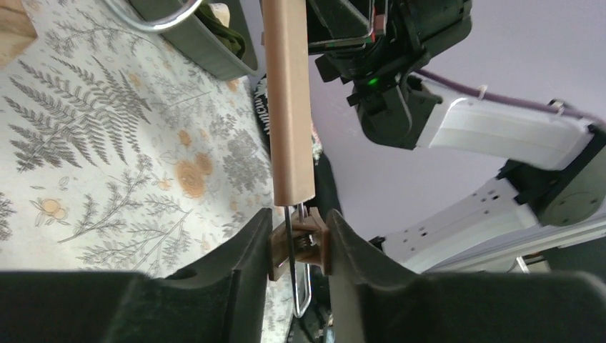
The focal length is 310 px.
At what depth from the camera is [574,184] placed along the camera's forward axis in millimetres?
331

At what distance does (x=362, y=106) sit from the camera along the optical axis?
11.36 inches

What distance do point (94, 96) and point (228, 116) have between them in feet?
0.806

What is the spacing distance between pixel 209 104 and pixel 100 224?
276mm

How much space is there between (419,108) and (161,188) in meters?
0.263

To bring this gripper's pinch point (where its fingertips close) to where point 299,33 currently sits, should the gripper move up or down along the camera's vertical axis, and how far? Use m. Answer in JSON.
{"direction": "up", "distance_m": 0.077}

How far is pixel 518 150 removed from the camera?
32.8cm

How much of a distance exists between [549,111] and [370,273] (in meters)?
0.369

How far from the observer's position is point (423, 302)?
0.112ft

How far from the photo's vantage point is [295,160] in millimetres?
120

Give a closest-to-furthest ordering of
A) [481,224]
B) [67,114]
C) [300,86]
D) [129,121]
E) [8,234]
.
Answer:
[300,86] → [8,234] → [67,114] → [129,121] → [481,224]

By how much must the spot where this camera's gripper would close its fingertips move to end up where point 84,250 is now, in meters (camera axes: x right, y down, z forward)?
(-0.149, 0.033, 0.060)

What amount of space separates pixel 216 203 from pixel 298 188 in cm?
27.8

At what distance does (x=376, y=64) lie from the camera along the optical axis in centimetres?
27.7

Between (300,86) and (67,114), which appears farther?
(67,114)

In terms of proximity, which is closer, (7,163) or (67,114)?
(7,163)

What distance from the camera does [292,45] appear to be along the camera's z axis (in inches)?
4.72

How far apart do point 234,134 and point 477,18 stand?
0.557m

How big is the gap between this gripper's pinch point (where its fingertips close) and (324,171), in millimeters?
532

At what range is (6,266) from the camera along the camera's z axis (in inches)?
6.62

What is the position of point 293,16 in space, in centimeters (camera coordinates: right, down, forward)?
(-0.4, -6.2, 12.0)

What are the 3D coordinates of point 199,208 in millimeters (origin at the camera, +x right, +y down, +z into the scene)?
(-117, 38, 342)

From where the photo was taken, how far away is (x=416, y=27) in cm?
24.9

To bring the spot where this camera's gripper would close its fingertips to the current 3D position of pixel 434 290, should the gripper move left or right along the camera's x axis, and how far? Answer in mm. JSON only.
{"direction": "right", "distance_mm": 17}

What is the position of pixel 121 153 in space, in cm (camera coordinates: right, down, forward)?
(-16.4, -1.9, 27.3)

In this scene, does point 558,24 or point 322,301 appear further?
point 558,24

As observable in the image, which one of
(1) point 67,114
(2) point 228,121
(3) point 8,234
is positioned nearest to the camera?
(3) point 8,234
